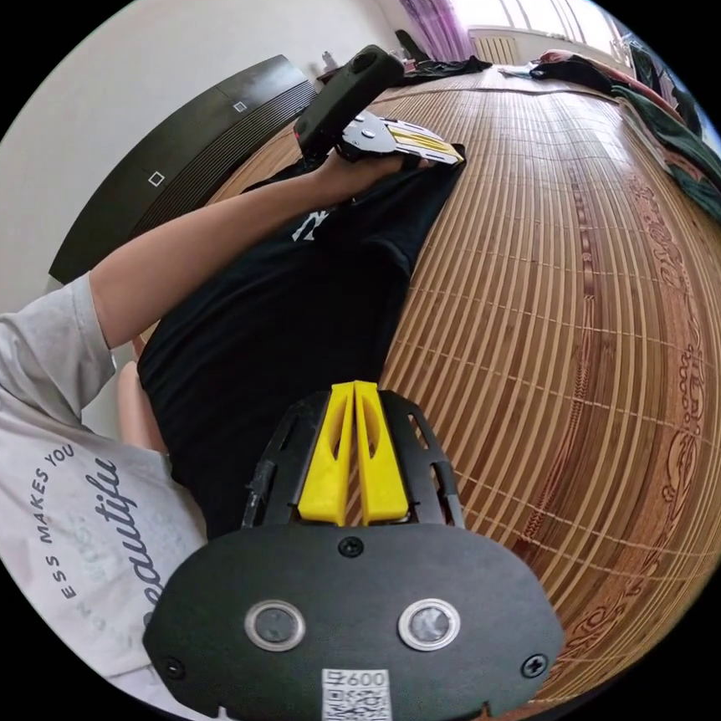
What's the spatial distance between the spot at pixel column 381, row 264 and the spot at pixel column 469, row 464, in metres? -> 0.281 metres or so.
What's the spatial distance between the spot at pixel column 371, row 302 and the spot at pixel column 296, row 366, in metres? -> 0.144 metres or so.
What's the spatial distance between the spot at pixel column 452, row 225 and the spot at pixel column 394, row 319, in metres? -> 0.180 metres or so.
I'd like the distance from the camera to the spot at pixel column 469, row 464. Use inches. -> About 7.9 inches from the camera.
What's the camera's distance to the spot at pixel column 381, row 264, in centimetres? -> Looks like 32.7 centimetres.
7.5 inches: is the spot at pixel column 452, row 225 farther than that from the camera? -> Yep
